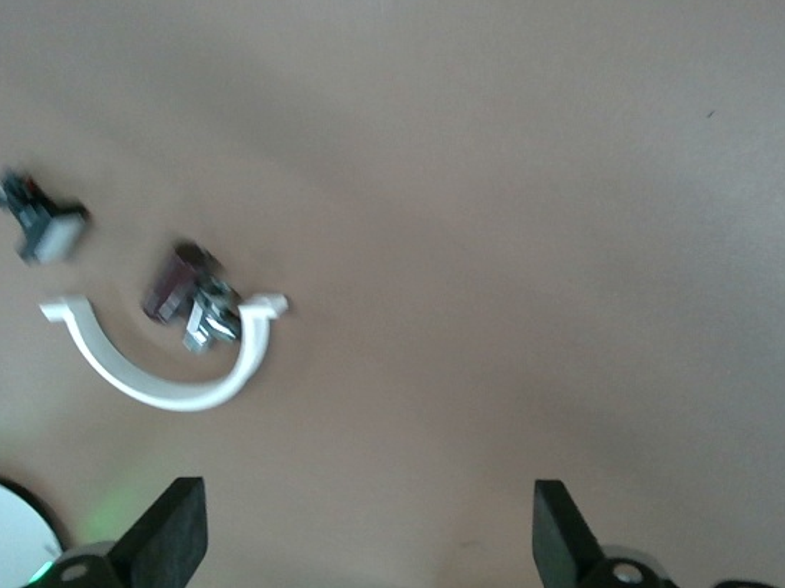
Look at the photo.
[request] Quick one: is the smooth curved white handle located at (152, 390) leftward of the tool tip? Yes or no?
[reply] yes
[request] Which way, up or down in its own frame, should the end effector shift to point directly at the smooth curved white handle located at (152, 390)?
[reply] down
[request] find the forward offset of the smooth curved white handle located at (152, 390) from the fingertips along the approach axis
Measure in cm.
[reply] 28.5
